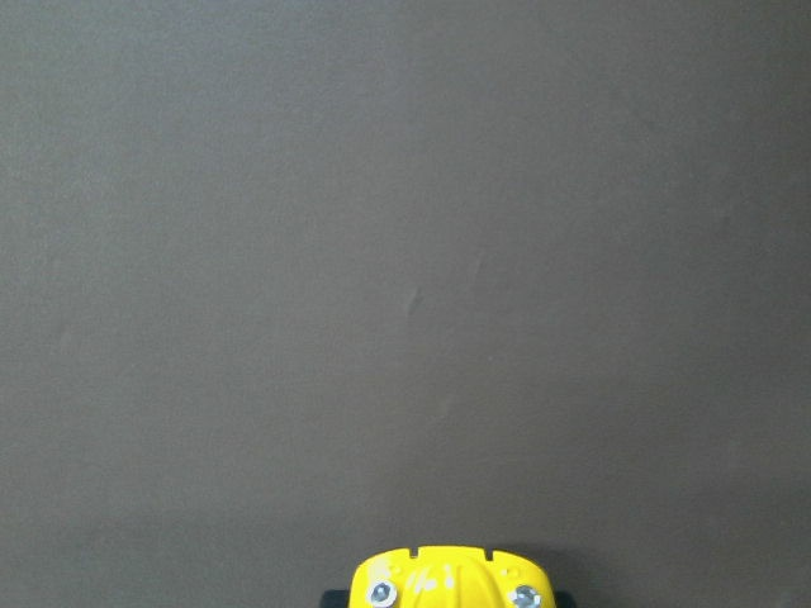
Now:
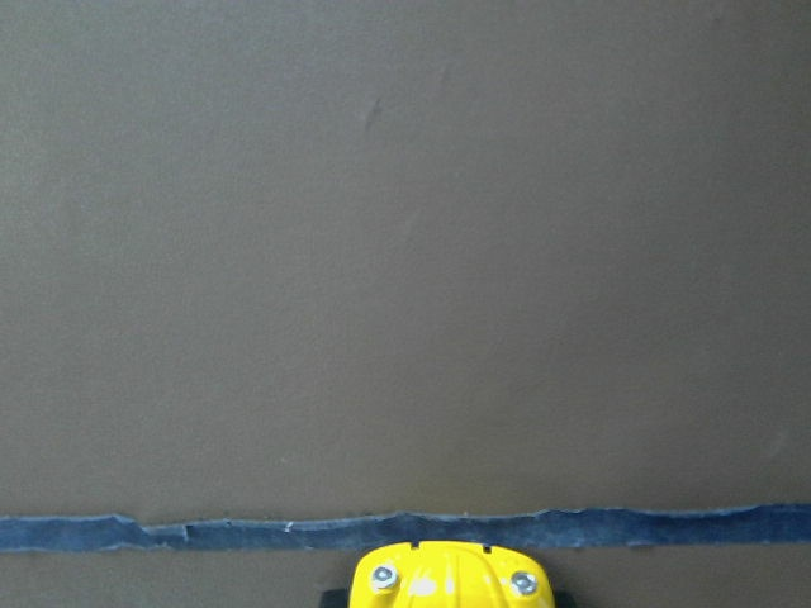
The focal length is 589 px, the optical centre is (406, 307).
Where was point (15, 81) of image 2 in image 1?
[69, 217]
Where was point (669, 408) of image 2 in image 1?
[694, 534]
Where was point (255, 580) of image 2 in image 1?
out of view
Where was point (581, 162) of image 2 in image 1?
[611, 299]
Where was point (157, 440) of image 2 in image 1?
[207, 563]
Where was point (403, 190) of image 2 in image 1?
[441, 325]
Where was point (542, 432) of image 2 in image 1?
[574, 557]
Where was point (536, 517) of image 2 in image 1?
out of view
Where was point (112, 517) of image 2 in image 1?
out of view
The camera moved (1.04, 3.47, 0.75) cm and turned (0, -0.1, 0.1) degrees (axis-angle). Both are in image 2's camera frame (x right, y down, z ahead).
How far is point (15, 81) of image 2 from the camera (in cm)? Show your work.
In image 1: (69, 217)
Lens distortion: small
Corrected for the turn = (69, 217) rotated by (0, 0.1, -0.1) degrees = (70, 218)
Shift in y = 218 − 81 = 137 px
Pixels from centre = 218 − 307 = -89 px
Depth = (focal length × move down − pixels from centre × move ahead) / shift = (589 × 3.47 − (-89) × 0.75) / 137 = (2043.83 − (-66.75)) / 137 = 2110.58 / 137 = 15.4 cm
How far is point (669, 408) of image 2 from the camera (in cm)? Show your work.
In image 1: (694, 534)
Lens distortion: small
Corrected for the turn = (694, 534) rotated by (0, 0.1, -0.1) degrees = (696, 534)
Shift in y = 534 − 408 = 126 px
Pixels from centre = 534 − 307 = 227 px
Depth = (focal length × move down − pixels from centre × move ahead) / shift = (589 × 3.47 − 227 × 0.75) / 126 = (2043.83 − 170.25) / 126 = 1873.58 / 126 = 14.9 cm
